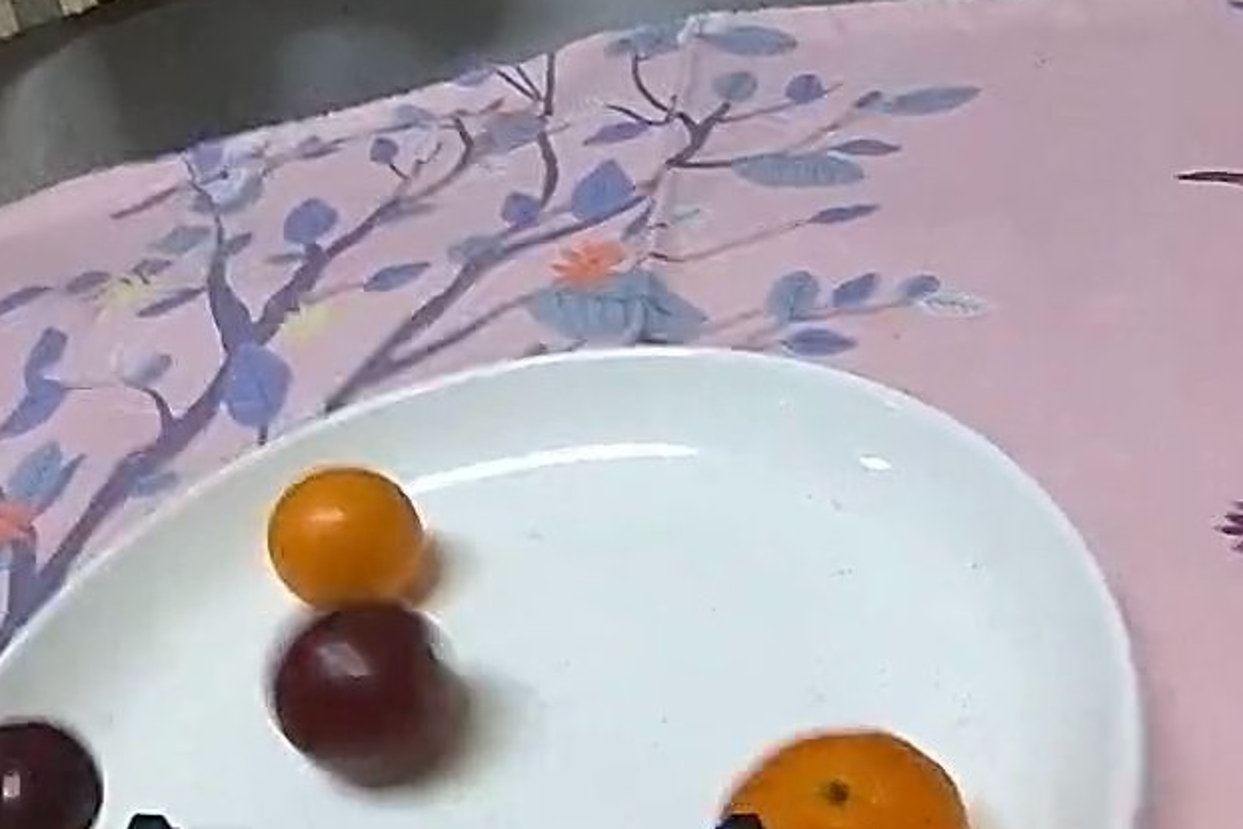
Q1. Not the length, the width: how wide is the dark brown round fruit at x=360, y=692 in centimeters? Leave out the unit.
A1. 3.7

Q2. What's the as-the-crow-flies distance from the white plate at x=694, y=556 to the dark brown round fruit at x=360, y=692 in centimeters? Leave out the unit.
A2. 9.0

Q3. Which one's further back, the dark brown round fruit at x=360, y=692 or the white plate at x=694, y=556?
A3. white plate

